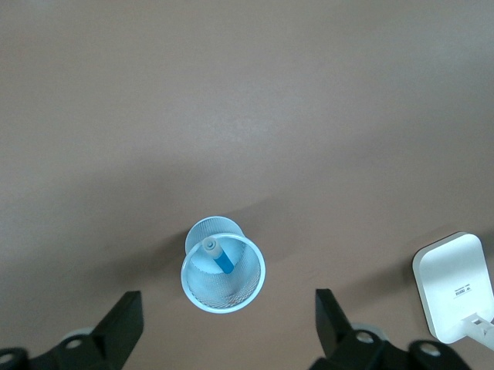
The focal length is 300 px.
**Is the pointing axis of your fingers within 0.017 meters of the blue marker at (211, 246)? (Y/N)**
N

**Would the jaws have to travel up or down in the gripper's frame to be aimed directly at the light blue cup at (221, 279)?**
Down

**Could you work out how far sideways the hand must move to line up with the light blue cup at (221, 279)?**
Left by 0.023 meters

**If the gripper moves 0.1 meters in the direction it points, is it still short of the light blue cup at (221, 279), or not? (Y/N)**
Y

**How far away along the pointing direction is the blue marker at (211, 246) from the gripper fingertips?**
About 0.131 meters

